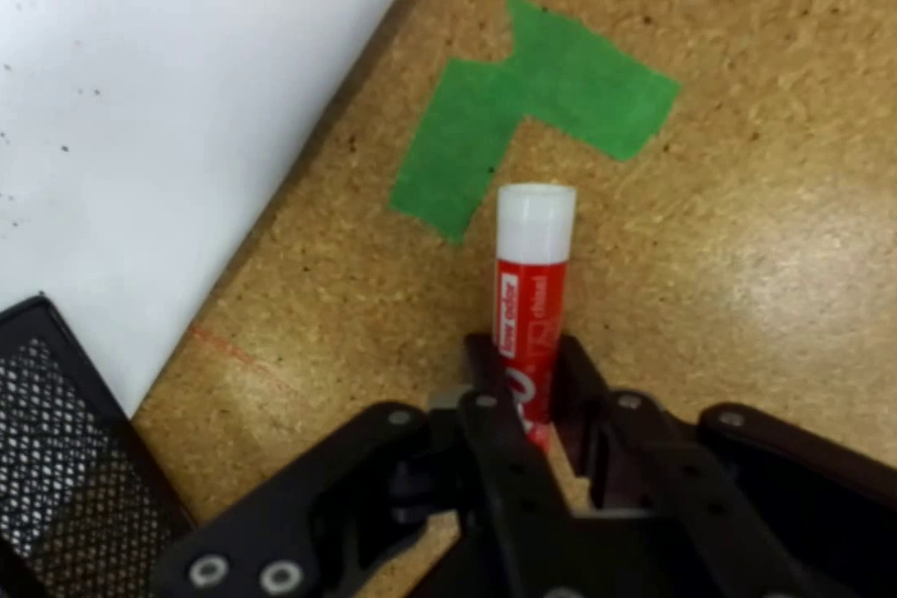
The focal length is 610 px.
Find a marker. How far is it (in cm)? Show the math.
Position in the image: (532, 304)
Opposite edges: (494, 313), (560, 318)
Apparent size = sqrt((560 - 494)^2 + (318 - 313)^2) = 66 px
Physical size ≈ 1.6 cm
Distance = focal length * physical size / apparent size = 610 * 1.6 / 66 = 14.8 cm
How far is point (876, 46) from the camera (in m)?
0.139
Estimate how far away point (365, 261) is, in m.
0.160
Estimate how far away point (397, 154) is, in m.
0.150
